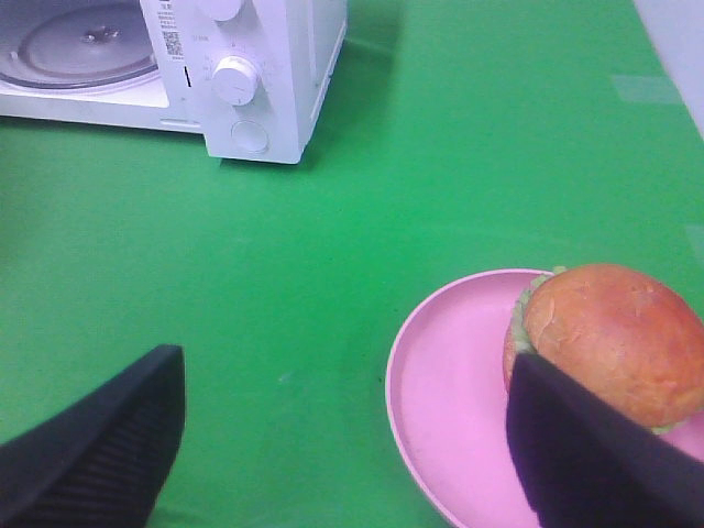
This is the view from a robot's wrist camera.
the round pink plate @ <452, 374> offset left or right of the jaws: Right 2.9 inches.
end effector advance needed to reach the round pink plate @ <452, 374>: 8.9 inches.
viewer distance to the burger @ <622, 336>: 11.4 inches.
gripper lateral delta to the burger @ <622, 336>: Right 5.7 inches.
